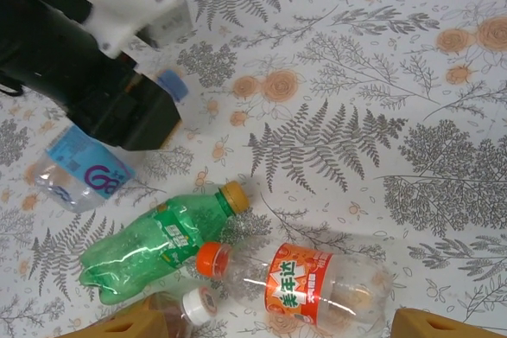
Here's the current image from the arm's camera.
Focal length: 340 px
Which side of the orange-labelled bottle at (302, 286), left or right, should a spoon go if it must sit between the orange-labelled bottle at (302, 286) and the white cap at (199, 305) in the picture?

left

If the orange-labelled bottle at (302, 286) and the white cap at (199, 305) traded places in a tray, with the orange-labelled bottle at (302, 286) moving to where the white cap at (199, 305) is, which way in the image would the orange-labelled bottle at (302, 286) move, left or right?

left

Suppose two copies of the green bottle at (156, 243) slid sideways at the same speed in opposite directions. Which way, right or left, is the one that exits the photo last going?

right

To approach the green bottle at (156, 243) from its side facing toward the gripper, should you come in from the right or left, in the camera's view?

right

